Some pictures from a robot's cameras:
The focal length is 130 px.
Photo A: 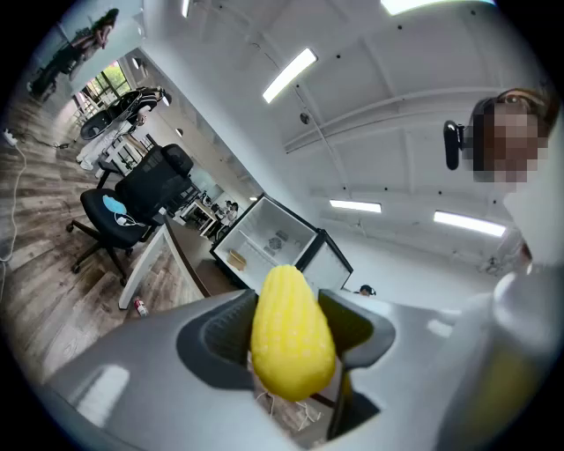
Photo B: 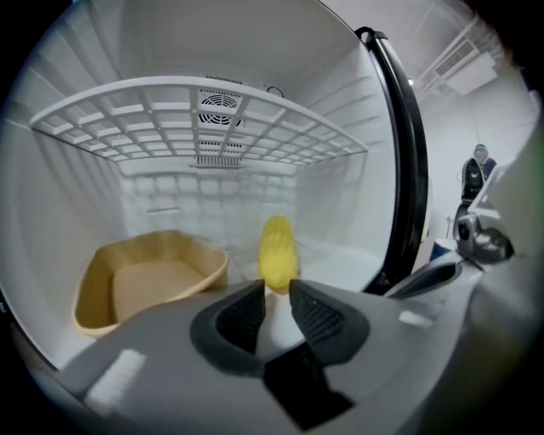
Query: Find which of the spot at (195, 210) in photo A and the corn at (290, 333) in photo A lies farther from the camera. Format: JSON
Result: {"estimate": "spot at (195, 210) in photo A"}
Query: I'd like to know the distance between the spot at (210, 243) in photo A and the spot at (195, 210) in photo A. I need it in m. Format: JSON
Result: {"estimate_m": 3.90}
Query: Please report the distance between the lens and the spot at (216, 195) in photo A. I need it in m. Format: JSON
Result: {"estimate_m": 4.82}
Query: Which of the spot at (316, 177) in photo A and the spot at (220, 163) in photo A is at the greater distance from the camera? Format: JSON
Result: {"estimate": "spot at (220, 163) in photo A"}
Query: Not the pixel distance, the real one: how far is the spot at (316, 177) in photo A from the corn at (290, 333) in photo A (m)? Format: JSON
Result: {"estimate_m": 4.00}
